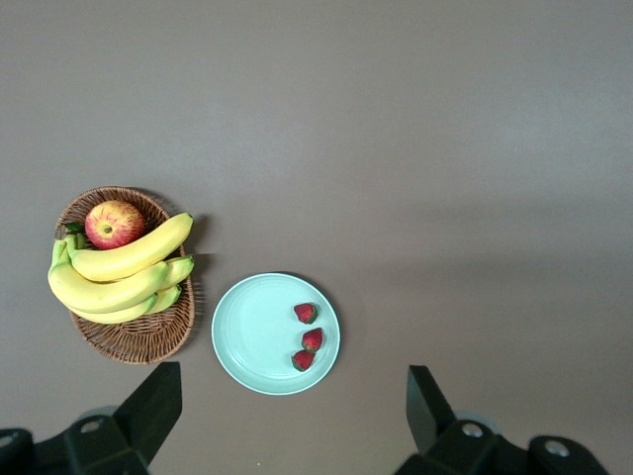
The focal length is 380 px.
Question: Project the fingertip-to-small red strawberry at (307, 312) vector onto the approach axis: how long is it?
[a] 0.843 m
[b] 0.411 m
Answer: b

